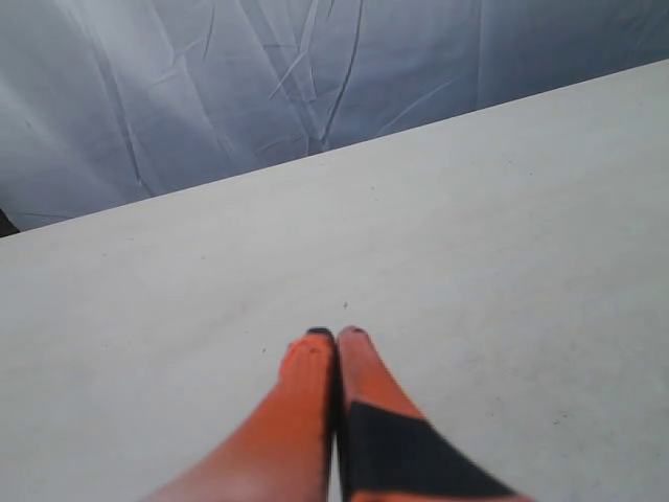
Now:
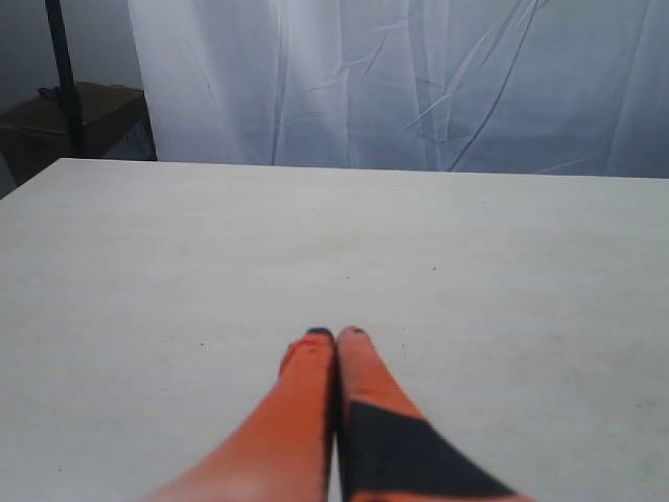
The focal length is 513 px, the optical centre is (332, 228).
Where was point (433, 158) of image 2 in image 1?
[308, 119]
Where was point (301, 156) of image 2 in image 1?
[167, 158]
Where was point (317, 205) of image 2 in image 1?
[203, 249]
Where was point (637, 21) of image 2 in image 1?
out of view
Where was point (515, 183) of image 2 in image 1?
[396, 148]
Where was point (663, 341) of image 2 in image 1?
[561, 332]
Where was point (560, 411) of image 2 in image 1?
[488, 459]
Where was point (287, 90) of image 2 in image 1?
[124, 97]
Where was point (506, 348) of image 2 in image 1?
[427, 395]
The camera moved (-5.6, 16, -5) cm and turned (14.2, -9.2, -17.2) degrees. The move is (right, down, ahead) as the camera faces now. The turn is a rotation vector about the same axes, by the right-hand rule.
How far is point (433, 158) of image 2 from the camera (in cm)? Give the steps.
Same point in image 1: (308, 119)
Lens distortion: small
Corrected for the turn = (308, 119) rotated by (-14.2, 9.2, 17.2) degrees = (404, 256)
Disparity in y = 256 - 158 = 98 px
Pixels from centre = 256 - 228 = 28 px
Depth = (focal length * move down - pixels from centre * move ahead) / disparity = (513 * 16 - 28 * (-5)) / 98 = (8208 - (-140)) / 98 = 8348 / 98 = 85.2 cm
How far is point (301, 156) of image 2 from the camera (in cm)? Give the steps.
Same point in image 1: (167, 158)
Lens distortion: small
Corrected for the turn = (167, 158) rotated by (-14.2, 9.2, 17.2) degrees = (263, 253)
Disparity in y = 253 - 156 = 97 px
Pixels from centre = 253 - 228 = 25 px
Depth = (focal length * move down - pixels from centre * move ahead) / disparity = (513 * 16 - 25 * (-5)) / 97 = (8208 - (-125)) / 97 = 8333 / 97 = 85.9 cm
